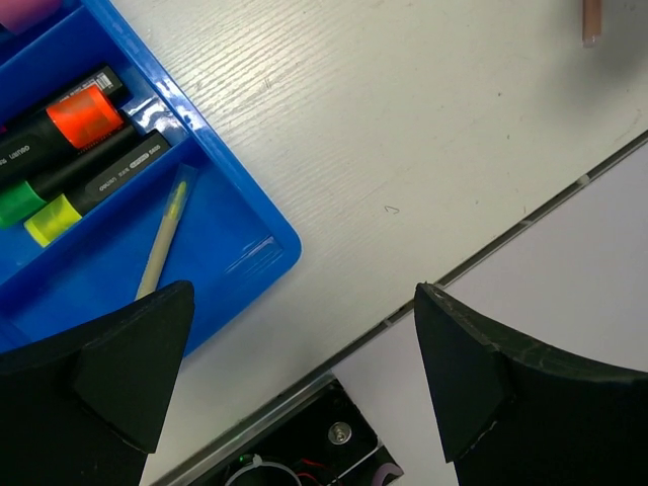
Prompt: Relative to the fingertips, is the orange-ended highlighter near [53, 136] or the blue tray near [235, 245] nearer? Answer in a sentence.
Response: Closer one's the blue tray.

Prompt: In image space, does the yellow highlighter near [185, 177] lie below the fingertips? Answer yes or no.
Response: No.

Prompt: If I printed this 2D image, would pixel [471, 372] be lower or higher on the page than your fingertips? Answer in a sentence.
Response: In the 2D image, pixel [471, 372] appears lower than the fingertips.

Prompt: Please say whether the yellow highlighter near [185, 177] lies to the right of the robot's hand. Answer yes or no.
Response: No

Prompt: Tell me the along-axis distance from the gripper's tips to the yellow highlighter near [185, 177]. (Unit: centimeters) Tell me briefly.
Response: Something like 12.8 centimetres.

